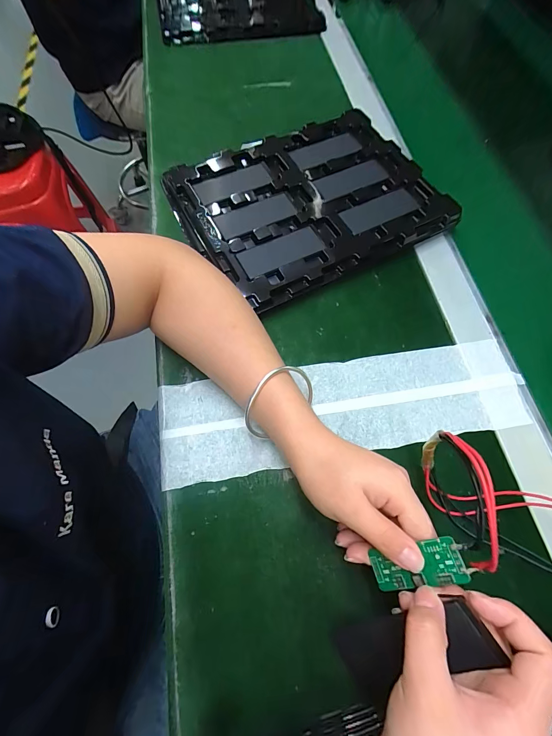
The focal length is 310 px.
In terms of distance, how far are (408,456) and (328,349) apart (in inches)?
4.86

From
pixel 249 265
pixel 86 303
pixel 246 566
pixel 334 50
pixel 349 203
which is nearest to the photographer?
pixel 86 303

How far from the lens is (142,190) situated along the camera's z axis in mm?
1435

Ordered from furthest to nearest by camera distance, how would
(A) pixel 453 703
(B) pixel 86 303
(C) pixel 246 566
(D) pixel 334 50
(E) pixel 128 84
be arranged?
1. (E) pixel 128 84
2. (D) pixel 334 50
3. (C) pixel 246 566
4. (B) pixel 86 303
5. (A) pixel 453 703

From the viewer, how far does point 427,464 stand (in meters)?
0.252

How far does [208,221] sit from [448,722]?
407mm

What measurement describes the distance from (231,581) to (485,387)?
11.19 inches

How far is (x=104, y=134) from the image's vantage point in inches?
39.35

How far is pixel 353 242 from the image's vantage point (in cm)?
34.0

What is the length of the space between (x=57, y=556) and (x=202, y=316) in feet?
0.633

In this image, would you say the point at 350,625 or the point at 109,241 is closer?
the point at 350,625

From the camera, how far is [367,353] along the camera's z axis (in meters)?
0.319

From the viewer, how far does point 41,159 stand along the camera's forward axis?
774mm

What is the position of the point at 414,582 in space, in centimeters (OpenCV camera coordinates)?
(8.4, 13.0, 19.1)

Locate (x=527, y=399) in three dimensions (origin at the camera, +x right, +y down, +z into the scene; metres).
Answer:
(0.242, 0.030, 0.303)

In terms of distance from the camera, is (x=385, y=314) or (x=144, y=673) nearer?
(x=385, y=314)

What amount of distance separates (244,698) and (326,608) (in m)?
0.079

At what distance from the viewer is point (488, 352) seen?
318 millimetres

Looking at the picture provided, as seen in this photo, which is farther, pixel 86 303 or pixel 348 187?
pixel 348 187

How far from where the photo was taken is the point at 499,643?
0.169m

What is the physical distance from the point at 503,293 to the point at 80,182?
1193mm

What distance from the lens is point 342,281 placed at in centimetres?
34.1

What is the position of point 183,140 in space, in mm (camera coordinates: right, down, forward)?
(-230, -564, 783)
